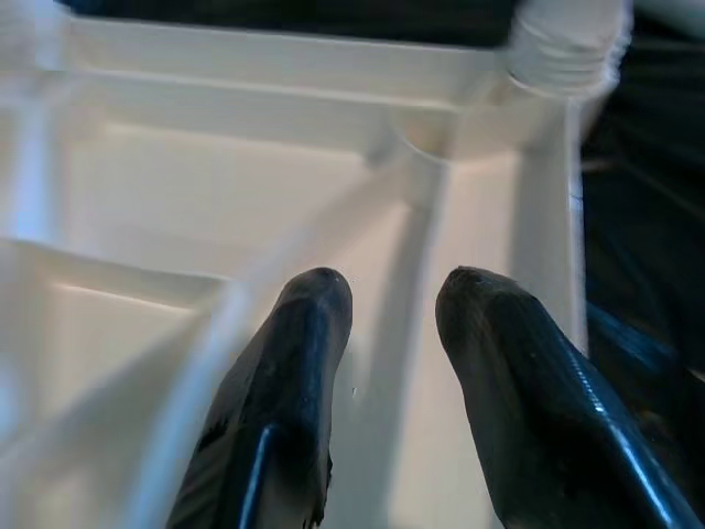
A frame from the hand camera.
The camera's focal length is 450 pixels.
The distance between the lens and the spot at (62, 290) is one hundred sixty-three millimetres.
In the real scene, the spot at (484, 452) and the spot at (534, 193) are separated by one hundred twenty-four millimetres, point to point.
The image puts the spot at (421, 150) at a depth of one hundred eighty-eight millimetres.
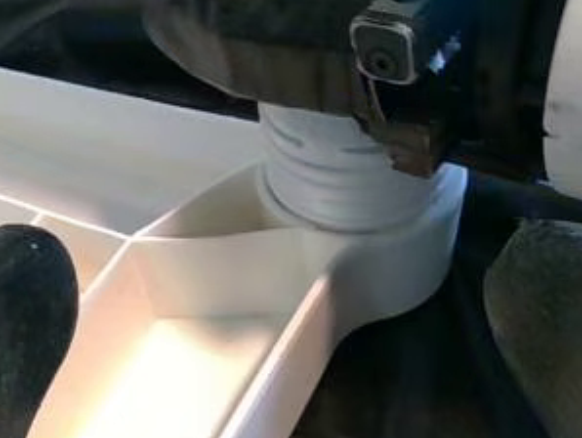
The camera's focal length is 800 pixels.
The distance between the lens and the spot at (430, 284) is two hundred four millimetres.
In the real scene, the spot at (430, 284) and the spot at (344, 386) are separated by thirty-three millimetres, point to point.
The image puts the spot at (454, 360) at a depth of two hundred millimetres.
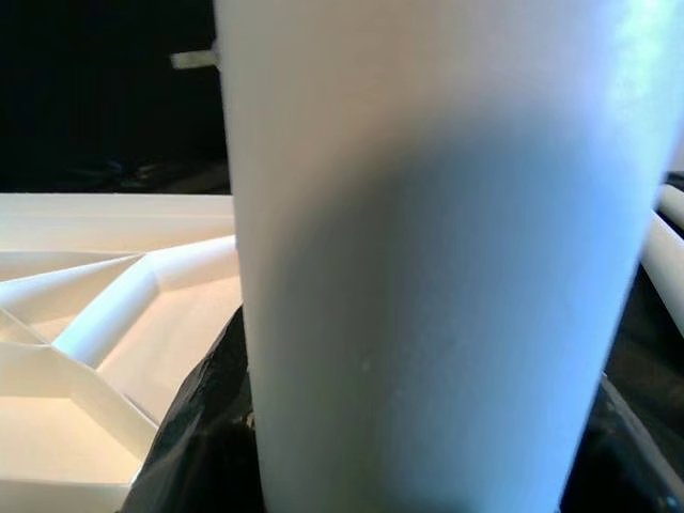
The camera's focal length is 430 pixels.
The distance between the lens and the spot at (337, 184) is fifty millimetres.
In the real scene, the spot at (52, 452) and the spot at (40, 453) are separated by five millimetres, point to point.
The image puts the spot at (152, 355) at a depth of two hundred thirty-two millimetres.
